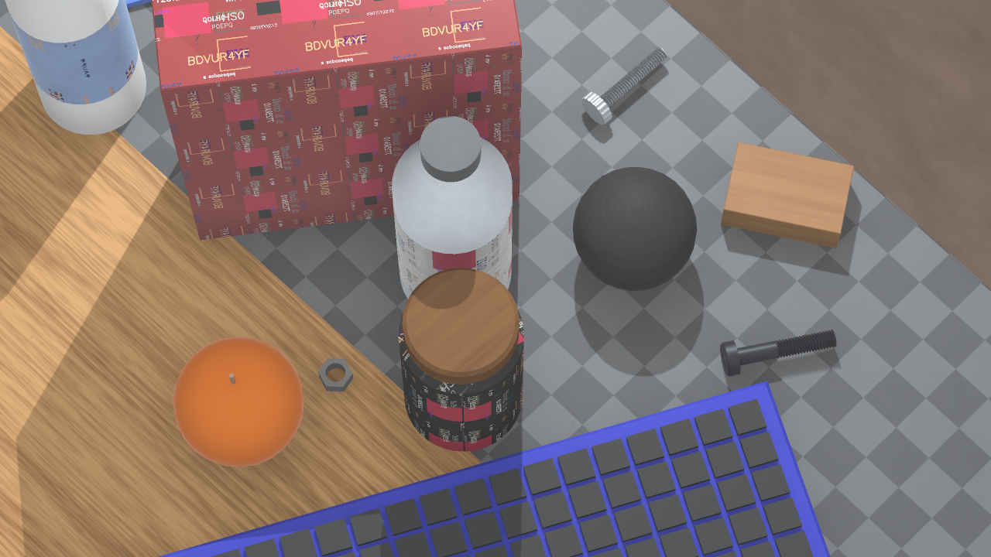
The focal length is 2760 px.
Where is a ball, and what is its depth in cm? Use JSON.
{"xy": [634, 228], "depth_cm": 145.4}
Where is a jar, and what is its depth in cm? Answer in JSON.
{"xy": [461, 359], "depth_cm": 136.7}
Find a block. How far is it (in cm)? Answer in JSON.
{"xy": [787, 195], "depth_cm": 150.7}
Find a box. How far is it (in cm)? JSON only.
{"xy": [325, 100], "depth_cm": 137.6}
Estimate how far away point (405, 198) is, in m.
1.392
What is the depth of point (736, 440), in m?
1.463
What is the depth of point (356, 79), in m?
1.359
